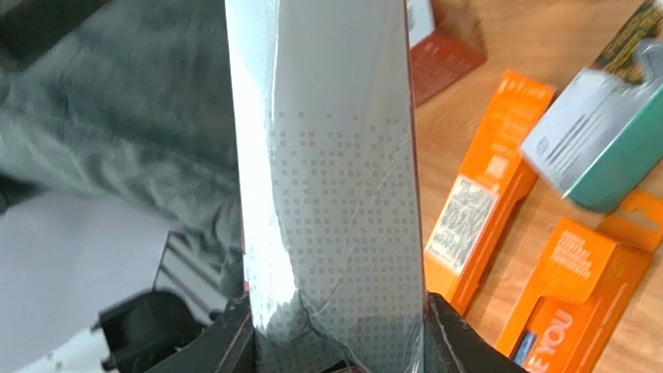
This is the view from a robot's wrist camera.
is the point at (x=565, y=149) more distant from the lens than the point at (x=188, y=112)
no
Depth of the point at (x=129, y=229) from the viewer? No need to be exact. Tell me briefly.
Around 80 centimeters.
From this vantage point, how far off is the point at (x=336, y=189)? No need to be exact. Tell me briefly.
Looks like 12 centimeters.
